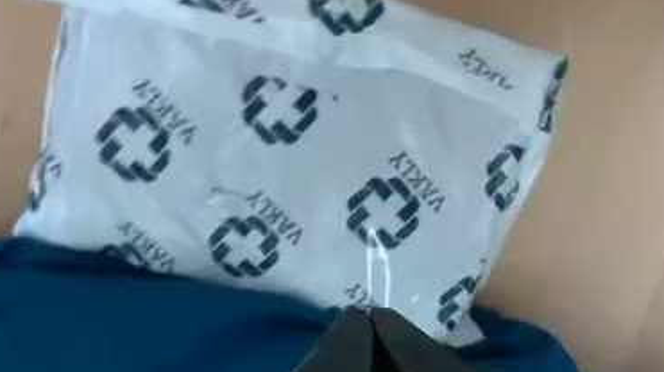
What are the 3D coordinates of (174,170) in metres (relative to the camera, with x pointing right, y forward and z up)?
(-0.054, 0.195, 0.005)

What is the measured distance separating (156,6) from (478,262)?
141mm

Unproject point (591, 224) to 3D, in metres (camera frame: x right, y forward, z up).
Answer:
(0.114, 0.262, -0.018)

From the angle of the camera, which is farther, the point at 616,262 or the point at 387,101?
the point at 616,262

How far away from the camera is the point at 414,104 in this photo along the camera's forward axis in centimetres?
20.0

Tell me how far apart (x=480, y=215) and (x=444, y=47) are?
6.0 centimetres

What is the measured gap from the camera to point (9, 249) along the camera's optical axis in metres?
0.20

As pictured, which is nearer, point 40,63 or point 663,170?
point 40,63

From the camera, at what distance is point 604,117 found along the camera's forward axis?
25.4 centimetres

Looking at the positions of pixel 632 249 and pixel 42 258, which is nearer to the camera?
pixel 42 258

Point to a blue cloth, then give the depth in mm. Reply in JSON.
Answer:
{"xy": [111, 353], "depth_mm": 186}

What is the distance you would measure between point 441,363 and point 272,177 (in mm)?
127

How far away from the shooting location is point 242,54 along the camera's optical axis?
0.19 m

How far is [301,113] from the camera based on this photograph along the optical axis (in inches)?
7.69

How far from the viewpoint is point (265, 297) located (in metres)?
0.20

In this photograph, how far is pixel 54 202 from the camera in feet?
0.65

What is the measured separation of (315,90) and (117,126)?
0.222 feet

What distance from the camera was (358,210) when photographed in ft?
0.66
